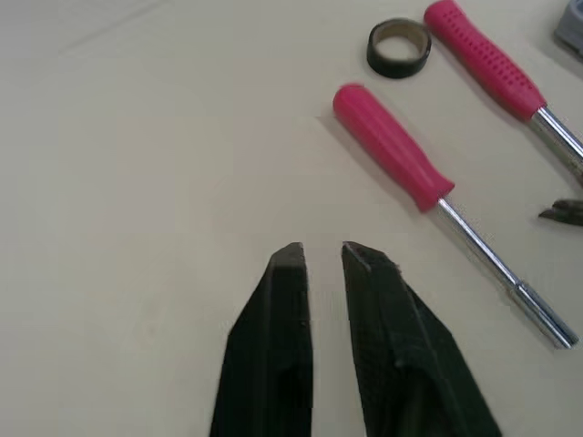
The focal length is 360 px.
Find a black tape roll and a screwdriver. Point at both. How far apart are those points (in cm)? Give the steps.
Black tape roll: at (395, 68), depth ~ 22.8 cm
Screwdriver: at (503, 79), depth ~ 21.4 cm
Difference across the image ~ 6.2 cm
Depth difference = 22.8 - 21.4 = 1.4 cm
Total distance = sqrt(difference across the image**2 + depth difference**2) = sqrt(6.2**2 + 1.4**2) = 6.4 cm
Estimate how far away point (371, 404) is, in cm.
6.7
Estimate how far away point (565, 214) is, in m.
0.19
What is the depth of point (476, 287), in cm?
18.0
